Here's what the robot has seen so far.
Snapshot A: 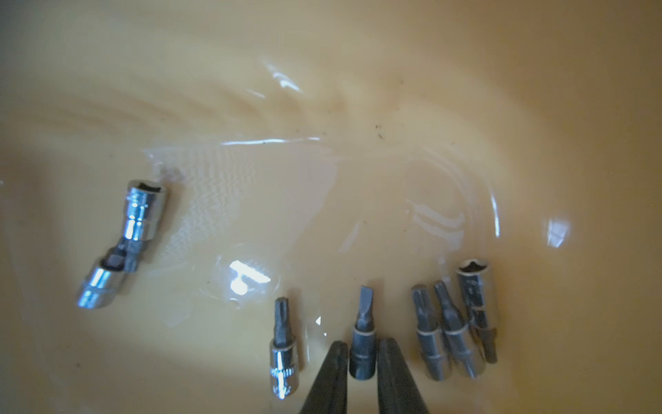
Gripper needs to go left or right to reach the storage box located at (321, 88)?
left
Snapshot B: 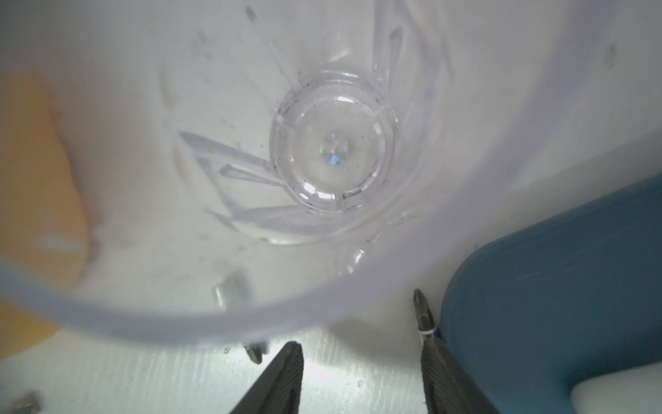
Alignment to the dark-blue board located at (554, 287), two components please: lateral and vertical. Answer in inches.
right 4, up 1
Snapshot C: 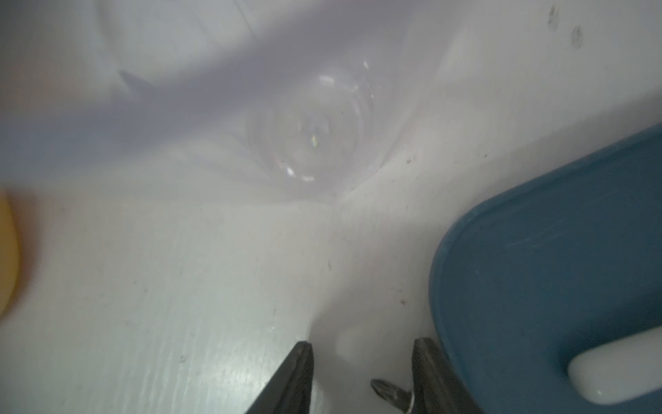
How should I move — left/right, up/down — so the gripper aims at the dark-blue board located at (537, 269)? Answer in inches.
right 3, up 1
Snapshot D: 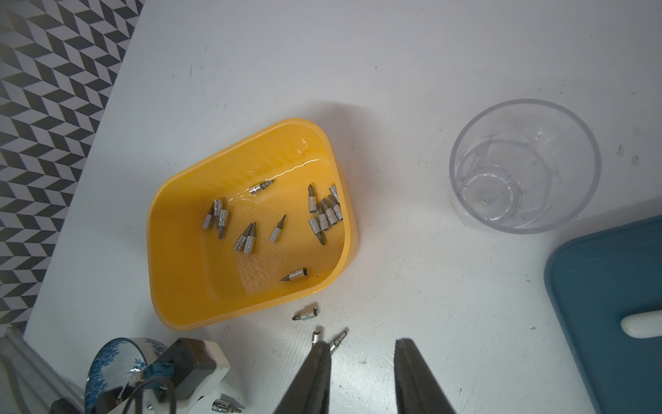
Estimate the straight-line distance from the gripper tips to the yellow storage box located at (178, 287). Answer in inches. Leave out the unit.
11
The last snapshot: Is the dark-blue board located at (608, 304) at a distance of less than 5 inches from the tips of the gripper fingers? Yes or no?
No.
